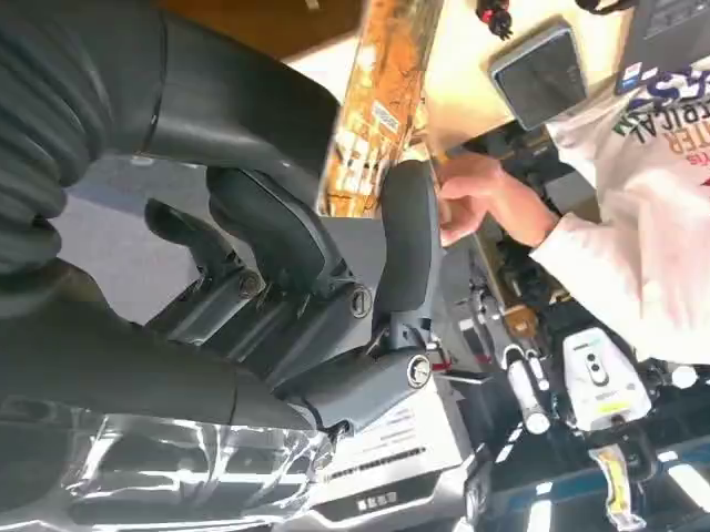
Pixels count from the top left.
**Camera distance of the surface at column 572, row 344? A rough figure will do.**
1.7 m.

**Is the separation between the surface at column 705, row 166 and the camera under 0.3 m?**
Nope.

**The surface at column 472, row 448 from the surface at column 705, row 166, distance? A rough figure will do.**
4.6 m.

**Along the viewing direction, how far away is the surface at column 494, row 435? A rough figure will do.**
4.8 m.

